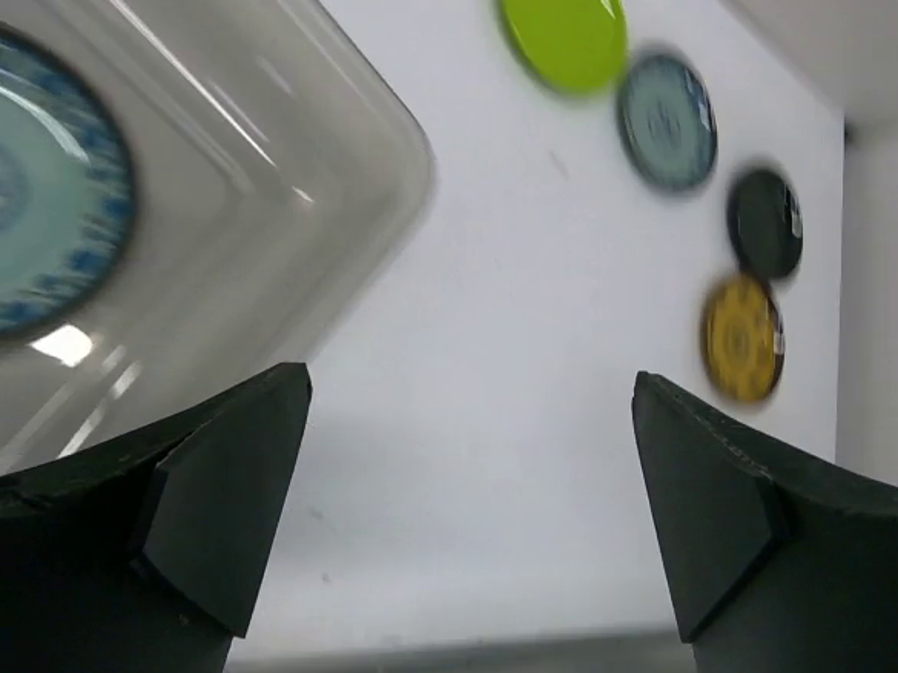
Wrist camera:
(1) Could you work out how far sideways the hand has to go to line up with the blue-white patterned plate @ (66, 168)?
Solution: Seen from the wrist camera, the blue-white patterned plate @ (66, 168) is offset from the fingertips by 20.8 cm left.
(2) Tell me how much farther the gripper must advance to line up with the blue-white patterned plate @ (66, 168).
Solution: For the fingertips to be even with the blue-white patterned plate @ (66, 168), the arm must advance 16.2 cm.
